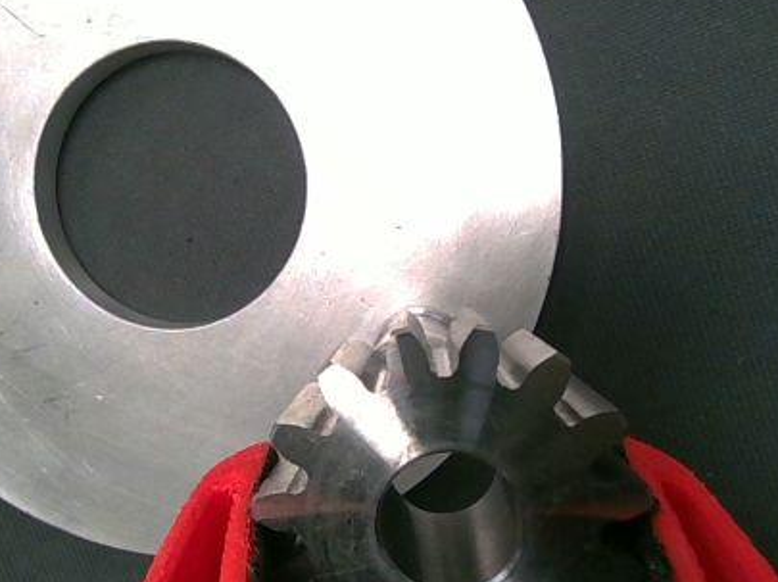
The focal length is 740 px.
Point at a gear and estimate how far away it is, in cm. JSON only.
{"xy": [448, 483], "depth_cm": 12.5}
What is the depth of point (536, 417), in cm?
7.5
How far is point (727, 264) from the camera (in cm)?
12.5
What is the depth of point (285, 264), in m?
0.132
